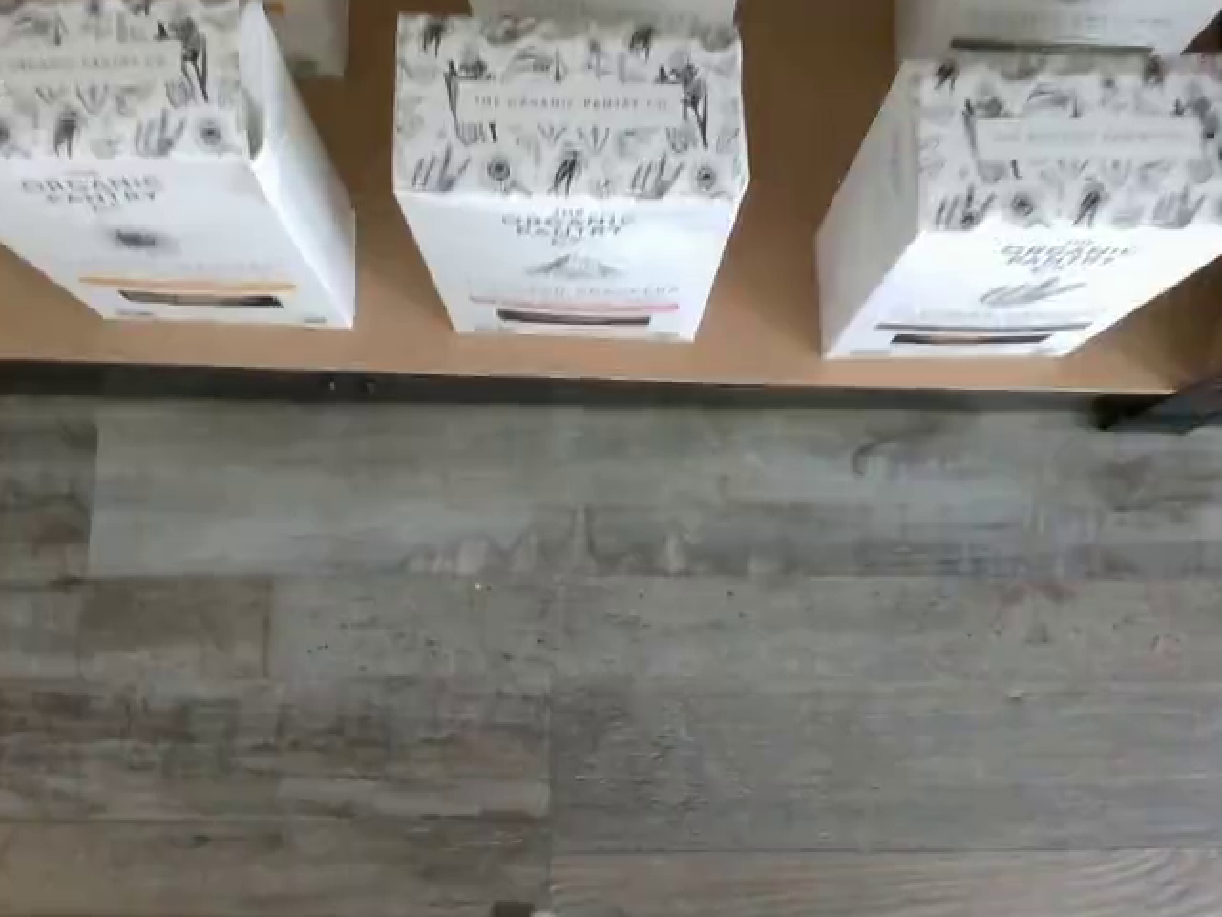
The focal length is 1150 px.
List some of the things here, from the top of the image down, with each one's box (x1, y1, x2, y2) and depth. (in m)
1. white cardboard box: [0, 0, 355, 327], 0.394 m
2. white cardboard box: [393, 17, 748, 340], 0.395 m
3. white cardboard box: [817, 53, 1222, 357], 0.396 m

